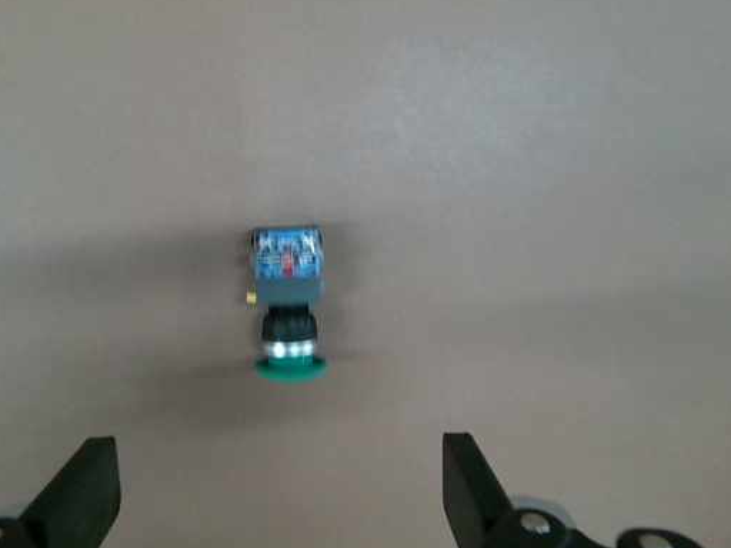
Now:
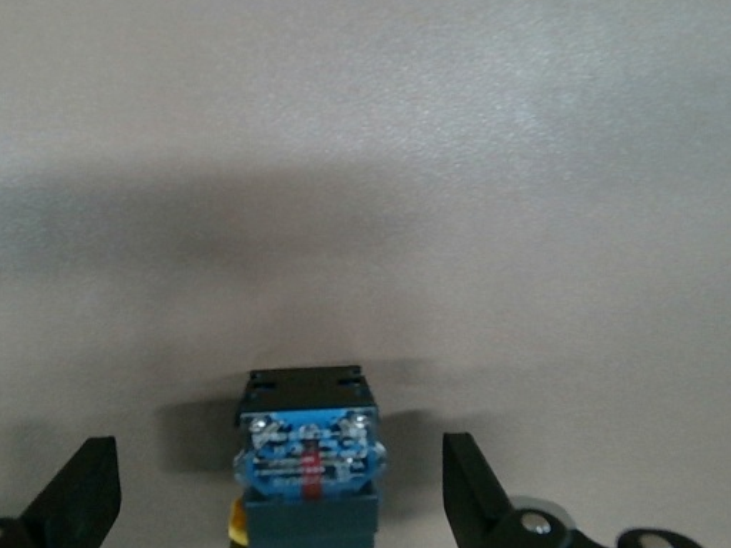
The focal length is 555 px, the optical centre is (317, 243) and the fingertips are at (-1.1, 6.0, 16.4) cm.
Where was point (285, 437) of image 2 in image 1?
[275, 244]
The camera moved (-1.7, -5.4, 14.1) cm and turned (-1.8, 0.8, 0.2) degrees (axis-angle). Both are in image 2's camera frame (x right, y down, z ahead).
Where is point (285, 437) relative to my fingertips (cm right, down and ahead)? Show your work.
Same point in image 1: (275, 244)
Lens distortion: small
Corrected for the turn = (275, 244) rotated by (1.8, -0.8, -0.2) degrees = (267, 227)
Parallax in y = 227 - 437 = -210 px
Pixels from centre = 227 - 243 = -16 px
Depth = (focal length × move down - pixels from centre × move ahead) / parallax = (555 × (-5.4) - (-16) × 14.1) / (-210) = (-2997 - (-225.6)) / (-210) = -2771.4 / (-210) = 13.2 cm
Right of the camera = (x - centre x) × depth / focal length = (285 - 317) × 13.2 / 555 = -0.8 cm
Down from the camera = (y - centre y) × depth / focal length = (437 - 243) × 13.2 / 555 = 4.6 cm
Offset = (right, down, depth) - fingertips = (-0.8, 4.6, 13.2) - (-1.1, 6.0, 16.4) = (0.3, -1.4, -3.2) cm
If I closed now, would that point be between the fingertips? maybe
